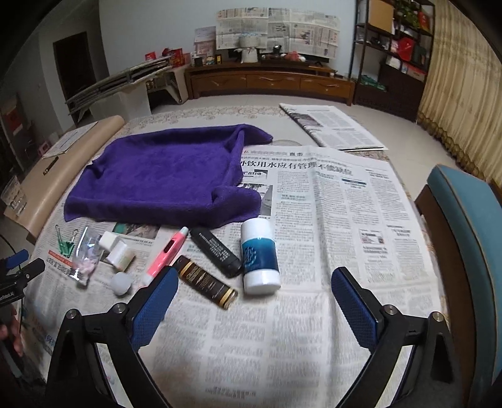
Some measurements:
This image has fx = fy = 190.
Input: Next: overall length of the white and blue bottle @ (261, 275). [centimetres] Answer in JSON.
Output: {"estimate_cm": 8.0}
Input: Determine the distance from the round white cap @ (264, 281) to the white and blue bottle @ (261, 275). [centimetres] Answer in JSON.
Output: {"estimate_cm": 0.6}
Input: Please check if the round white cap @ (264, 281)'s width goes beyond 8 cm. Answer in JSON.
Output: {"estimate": false}
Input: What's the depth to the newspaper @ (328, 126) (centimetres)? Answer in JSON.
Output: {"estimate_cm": 42.3}
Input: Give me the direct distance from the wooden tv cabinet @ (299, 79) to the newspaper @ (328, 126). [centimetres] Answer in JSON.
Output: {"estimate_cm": 169.3}
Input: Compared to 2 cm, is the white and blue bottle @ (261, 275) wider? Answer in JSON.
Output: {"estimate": true}
